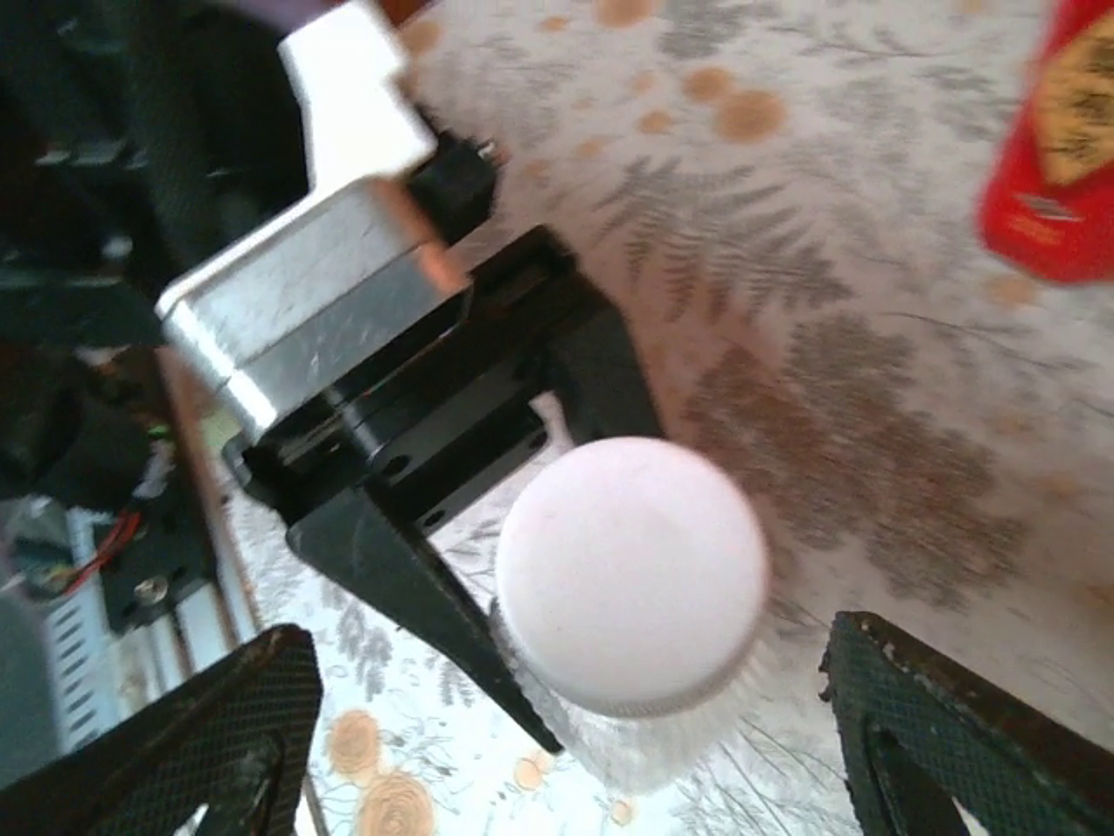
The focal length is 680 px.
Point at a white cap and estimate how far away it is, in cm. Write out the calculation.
Location: (632, 565)
Endpoints: (631, 438), (631, 714)
Size in the image = 714 - 438 = 276 px
Physical size ≈ 3.8 cm
Depth = focal length × physical size / size in the image = 680 × 3.8 / 276 = 9.4 cm
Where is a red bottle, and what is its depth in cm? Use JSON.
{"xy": [1046, 218], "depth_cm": 26.8}
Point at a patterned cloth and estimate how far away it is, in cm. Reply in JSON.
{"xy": [763, 169], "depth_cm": 37.3}
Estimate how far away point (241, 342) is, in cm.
9.7
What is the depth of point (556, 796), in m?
0.28
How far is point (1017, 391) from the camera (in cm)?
28.5
